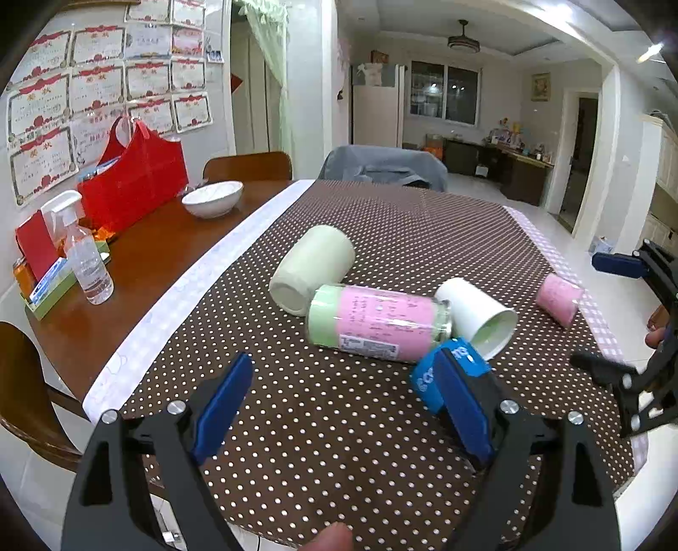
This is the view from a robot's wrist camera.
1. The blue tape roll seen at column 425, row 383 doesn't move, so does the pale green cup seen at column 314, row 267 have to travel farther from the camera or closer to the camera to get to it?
closer
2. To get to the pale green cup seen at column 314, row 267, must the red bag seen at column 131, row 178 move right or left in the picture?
right
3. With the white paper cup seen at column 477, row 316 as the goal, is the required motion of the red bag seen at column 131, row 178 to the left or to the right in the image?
right
